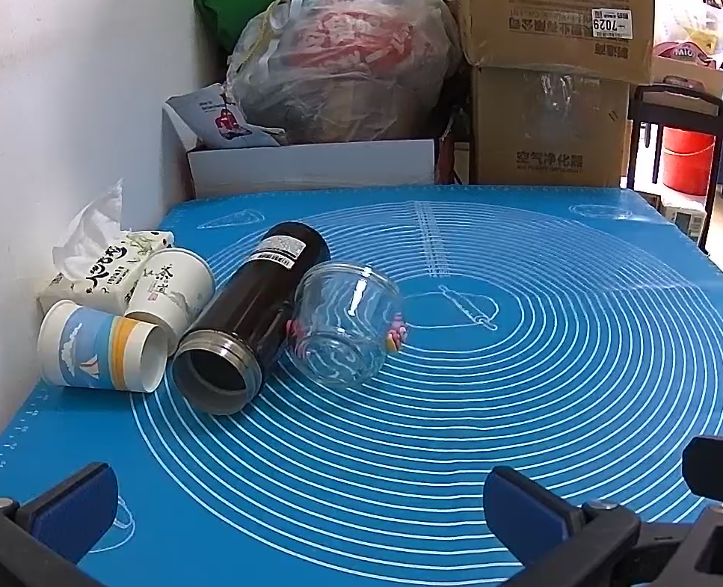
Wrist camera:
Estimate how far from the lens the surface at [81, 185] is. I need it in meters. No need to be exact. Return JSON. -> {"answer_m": 0.53}
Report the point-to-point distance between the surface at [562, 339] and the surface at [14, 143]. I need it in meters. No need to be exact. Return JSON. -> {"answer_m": 0.50}
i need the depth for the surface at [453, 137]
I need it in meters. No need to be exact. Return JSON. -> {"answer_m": 0.83}
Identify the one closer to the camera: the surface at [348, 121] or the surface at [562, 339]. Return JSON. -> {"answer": "surface at [562, 339]"}
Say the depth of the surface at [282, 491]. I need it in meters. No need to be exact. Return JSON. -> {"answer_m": 0.31}
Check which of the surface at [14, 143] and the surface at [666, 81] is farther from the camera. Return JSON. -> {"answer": "surface at [666, 81]"}
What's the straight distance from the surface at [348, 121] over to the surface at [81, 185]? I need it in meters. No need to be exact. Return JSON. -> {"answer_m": 0.39}
